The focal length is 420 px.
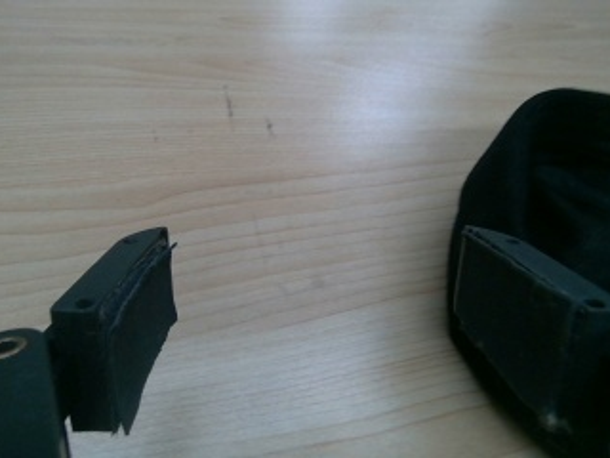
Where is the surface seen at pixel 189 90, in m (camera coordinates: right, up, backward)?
(-0.069, 0.082, -0.240)

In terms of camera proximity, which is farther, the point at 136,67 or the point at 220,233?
the point at 136,67

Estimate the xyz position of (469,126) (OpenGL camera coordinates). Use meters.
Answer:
(0.104, 0.065, -0.273)

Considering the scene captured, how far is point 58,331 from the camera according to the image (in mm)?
63

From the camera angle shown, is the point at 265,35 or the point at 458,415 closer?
the point at 458,415

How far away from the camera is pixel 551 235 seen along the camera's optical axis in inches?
8.41

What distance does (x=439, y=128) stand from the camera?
26.6 cm

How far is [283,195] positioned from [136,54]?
14.2cm

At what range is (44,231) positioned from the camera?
167 millimetres

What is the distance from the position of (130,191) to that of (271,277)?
3.08 inches

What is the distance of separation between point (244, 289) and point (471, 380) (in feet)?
0.318

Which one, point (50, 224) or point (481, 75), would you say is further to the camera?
point (481, 75)

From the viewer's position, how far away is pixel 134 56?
9.87 inches

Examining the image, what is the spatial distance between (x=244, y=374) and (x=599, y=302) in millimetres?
113

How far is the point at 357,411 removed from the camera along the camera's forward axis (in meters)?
0.151

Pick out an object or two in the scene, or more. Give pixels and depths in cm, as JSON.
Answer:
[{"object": "cap", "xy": [591, 180], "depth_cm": 22.8}]

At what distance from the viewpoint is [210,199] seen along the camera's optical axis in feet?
0.640

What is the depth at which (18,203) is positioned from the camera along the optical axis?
0.565ft
